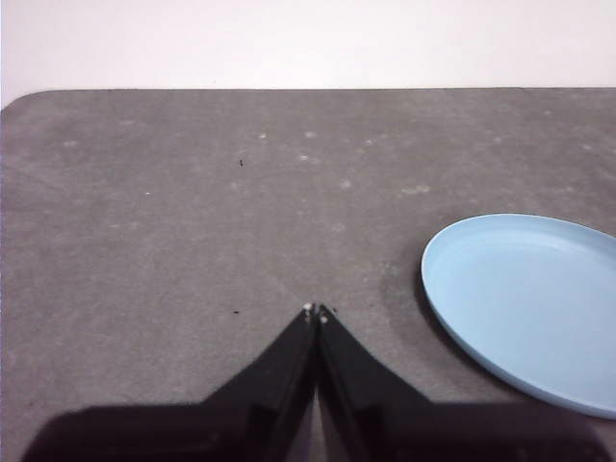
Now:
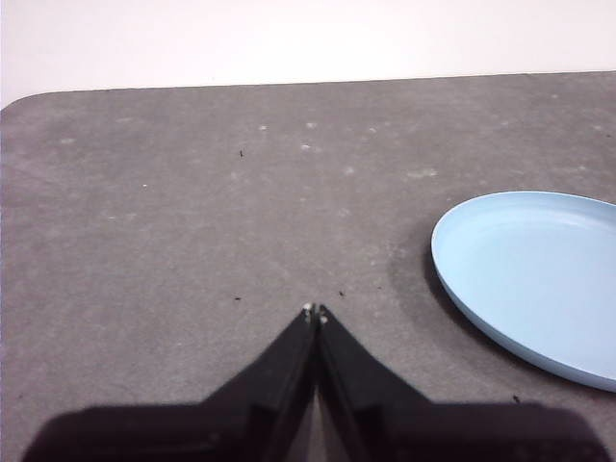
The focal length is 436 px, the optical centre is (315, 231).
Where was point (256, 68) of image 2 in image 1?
[257, 74]
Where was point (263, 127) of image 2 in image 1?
[263, 135]
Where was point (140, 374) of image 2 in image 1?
[143, 385]
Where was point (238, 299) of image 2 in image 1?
[237, 313]
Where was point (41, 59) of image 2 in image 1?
[45, 57]
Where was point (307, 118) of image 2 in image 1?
[306, 128]
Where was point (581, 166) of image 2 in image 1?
[569, 187]
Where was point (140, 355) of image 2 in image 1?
[143, 366]
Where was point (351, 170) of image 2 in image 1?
[348, 184]
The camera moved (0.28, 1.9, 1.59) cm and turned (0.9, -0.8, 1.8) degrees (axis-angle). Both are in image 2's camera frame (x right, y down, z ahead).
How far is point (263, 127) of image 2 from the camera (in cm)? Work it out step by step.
Same point in image 1: (263, 135)
Lens distortion: small
Without the rotation = (263, 135) rotated by (-0.9, 0.8, -1.8) degrees = (266, 144)
Shift in y = 144 − 127 = 17 px
Pixels from centre = 144 − 231 = -87 px
Depth = (focal length × move down − pixels from centre × move ahead) / shift = (436 × 1.9 − (-87) × 1.59) / 17 = (828.4 − (-138.33)) / 17 = 966.73 / 17 = 56.9 cm
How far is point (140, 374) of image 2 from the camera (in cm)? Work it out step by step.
Same point in image 1: (143, 385)
Lens distortion: small
Without the rotation = (143, 385) rotated by (-0.9, 0.8, -1.8) degrees = (154, 397)
Shift in y = 397 − 374 = 23 px
Pixels from centre = 397 − 231 = 166 px
Depth = (focal length × move down − pixels from centre × move ahead) / shift = (436 × 1.9 − 166 × 1.59) / 23 = (828.4 − 263.94) / 23 = 564.46 / 23 = 24.5 cm
